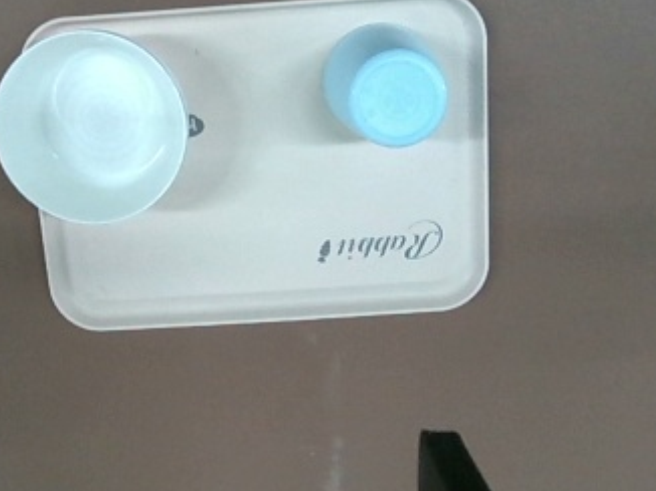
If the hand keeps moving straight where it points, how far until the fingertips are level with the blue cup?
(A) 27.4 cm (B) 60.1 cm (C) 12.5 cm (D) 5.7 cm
A

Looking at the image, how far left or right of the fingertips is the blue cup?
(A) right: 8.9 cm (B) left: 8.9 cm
A

